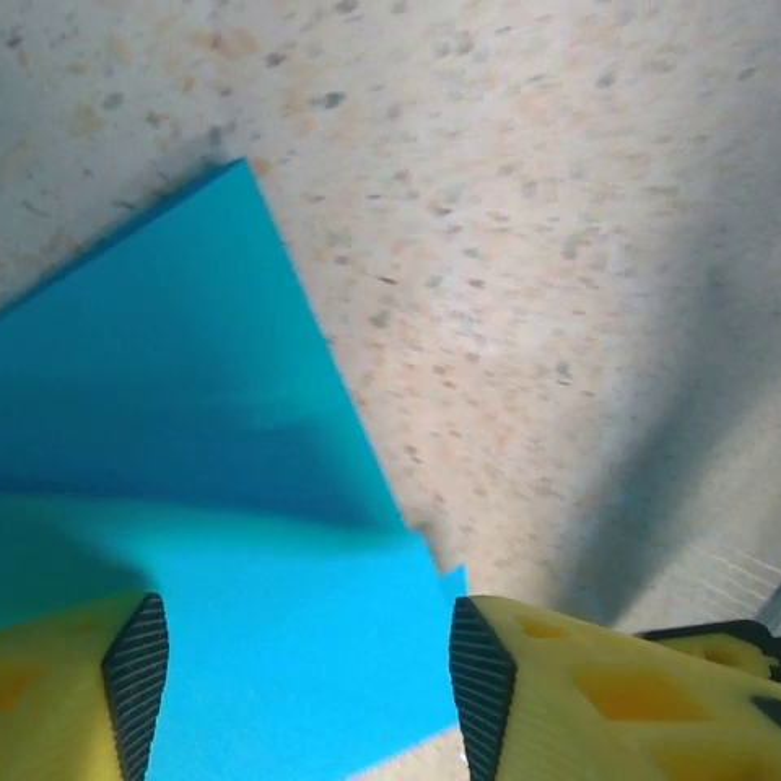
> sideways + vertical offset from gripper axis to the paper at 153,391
Left 2.3 cm; up 3.0 cm
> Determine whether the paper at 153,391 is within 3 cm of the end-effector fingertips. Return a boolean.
False
